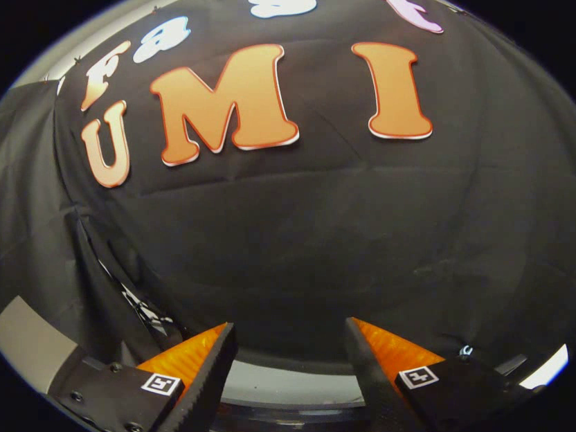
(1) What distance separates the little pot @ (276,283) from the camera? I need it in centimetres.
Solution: The camera can't see the little pot from here.
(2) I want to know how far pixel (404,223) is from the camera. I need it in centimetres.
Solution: Looks like 53.7 cm.
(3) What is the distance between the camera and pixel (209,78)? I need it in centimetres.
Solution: That's 45.2 cm.
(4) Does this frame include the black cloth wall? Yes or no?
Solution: yes
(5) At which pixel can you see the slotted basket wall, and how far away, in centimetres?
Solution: This photo doesn't show any slotted basket wall.
